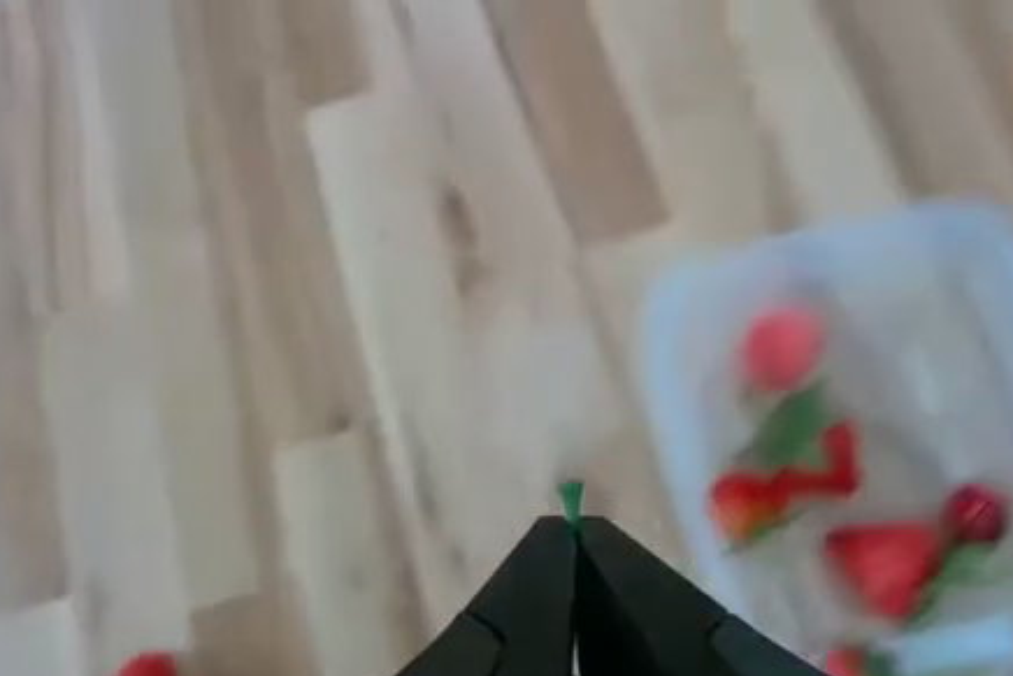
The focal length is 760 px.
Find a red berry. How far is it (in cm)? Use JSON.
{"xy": [972, 519], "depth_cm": 24.4}
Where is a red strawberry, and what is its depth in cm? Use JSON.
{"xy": [886, 554], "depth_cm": 24.7}
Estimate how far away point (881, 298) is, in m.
0.282
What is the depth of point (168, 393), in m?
0.303
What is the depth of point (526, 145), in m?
0.314
